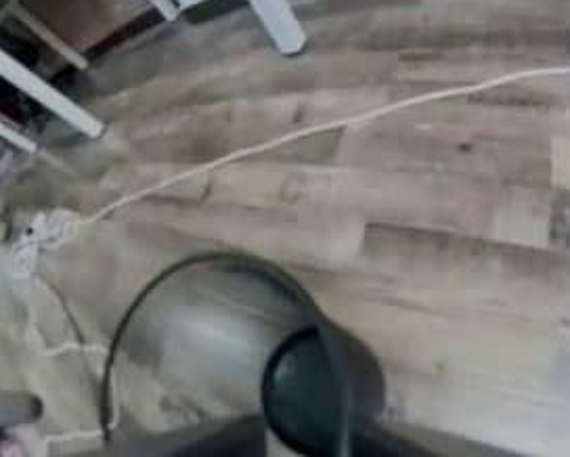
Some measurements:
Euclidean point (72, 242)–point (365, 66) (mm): 1036
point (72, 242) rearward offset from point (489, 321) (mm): 624
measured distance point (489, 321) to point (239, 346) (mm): 387
